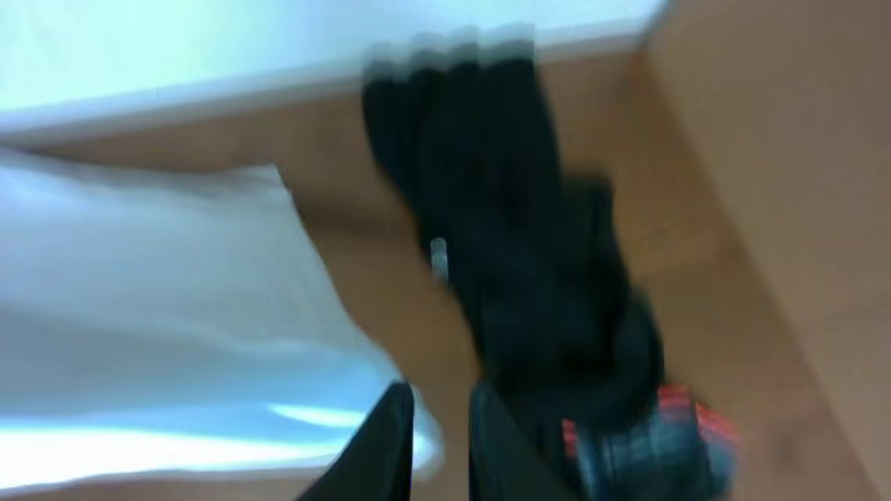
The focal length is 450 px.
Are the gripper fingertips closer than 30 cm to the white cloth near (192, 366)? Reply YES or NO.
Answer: NO
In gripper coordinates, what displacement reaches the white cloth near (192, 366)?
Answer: 22.4 cm left, 19.2 cm down, 24.8 cm forward
